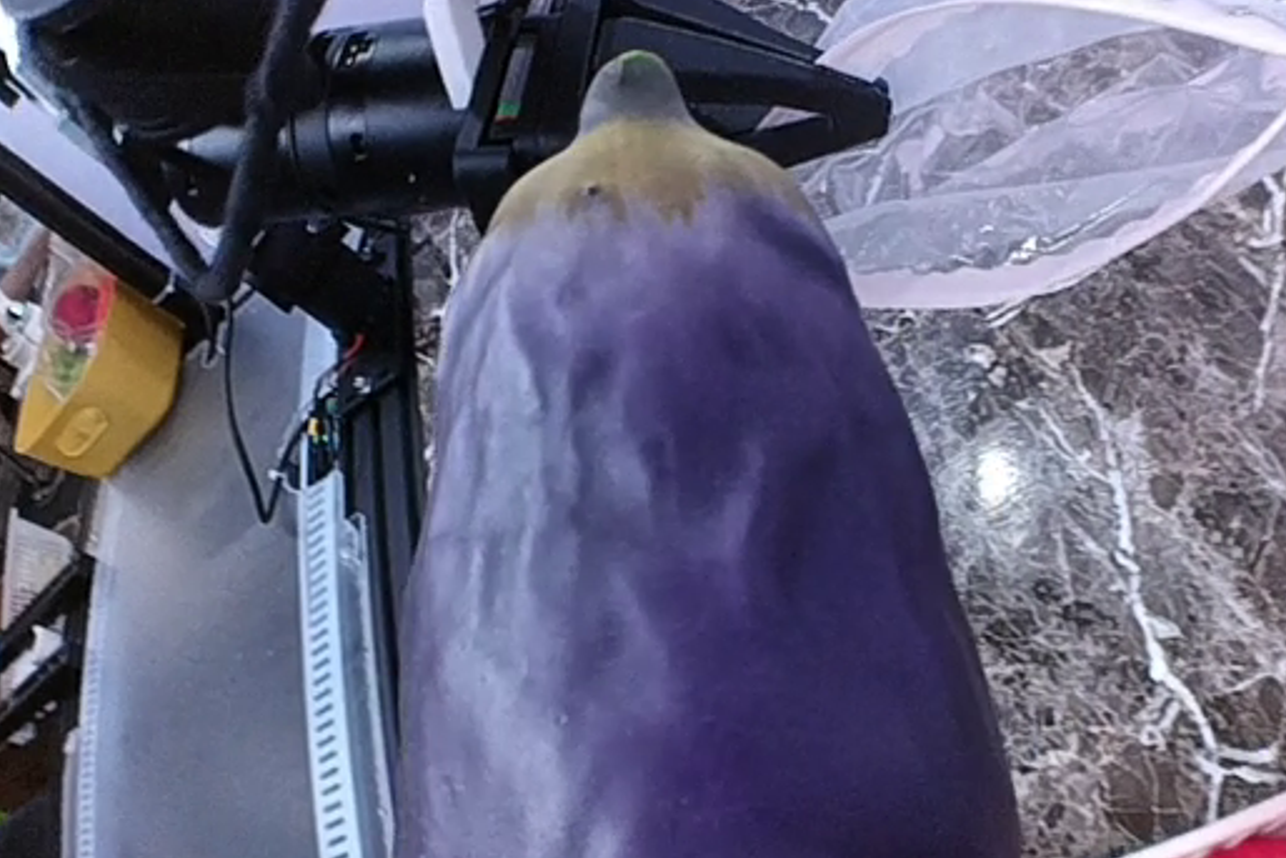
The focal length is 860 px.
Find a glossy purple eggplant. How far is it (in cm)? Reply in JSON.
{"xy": [709, 839], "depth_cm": 6.1}
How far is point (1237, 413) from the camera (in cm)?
31.8
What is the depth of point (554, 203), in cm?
8.4
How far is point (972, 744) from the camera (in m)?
0.072
